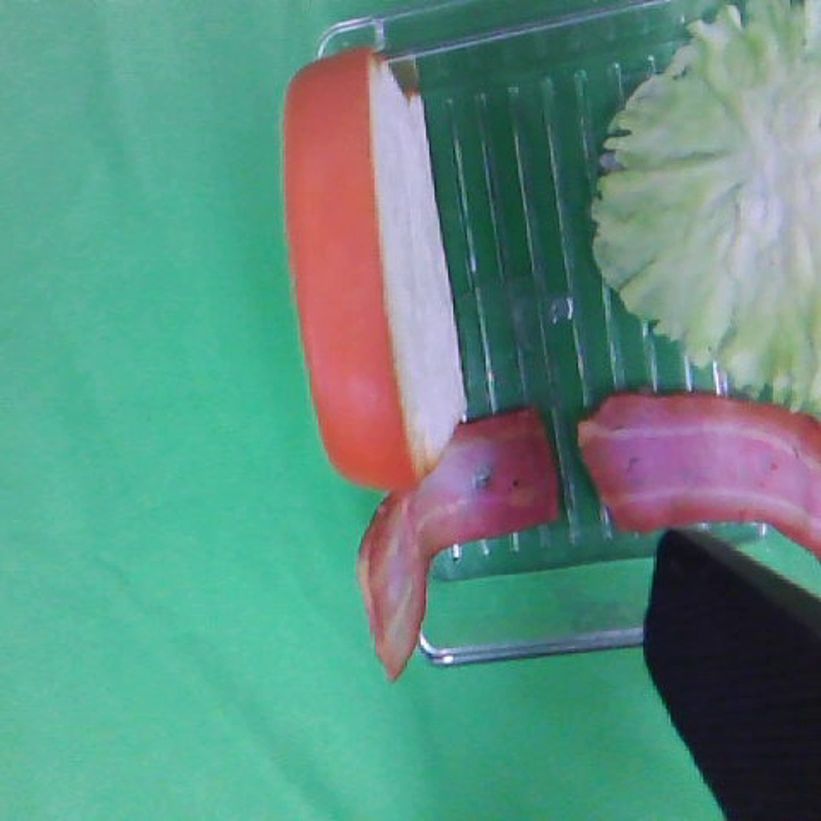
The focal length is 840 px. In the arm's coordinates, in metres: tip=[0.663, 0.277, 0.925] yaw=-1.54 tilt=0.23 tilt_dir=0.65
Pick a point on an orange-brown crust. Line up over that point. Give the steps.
Orange-brown crust: at (327, 118)
Where the gripper would land: (343, 471)
Offset right in the picture ≈ -0.005 m
Offset up in the picture ≈ 0.072 m
Picture right, in the arm's axes = (cos(yaw), sin(yaw)) = (cos(-1.54), sin(-1.54)) = (0.031, -1.000)
Picture up, in the arm's axes = (-sin(yaw), cos(yaw)) = (1.000, 0.031)
Move = offset right * picture right + offset up * picture up = -0.005 * (0.031, -1.000) + 0.072 * (1.000, 0.031) = (0.072, 0.007) m
Target = tip + move = (0.663, 0.277) + (0.072, 0.007) = (0.735, 0.284) m
Length of the move = sqrt(0.072^2 + 0.007^2) = 0.072 m
Lined up to begin with (within 0.02 m)? 0.072 >= 0.02, so no
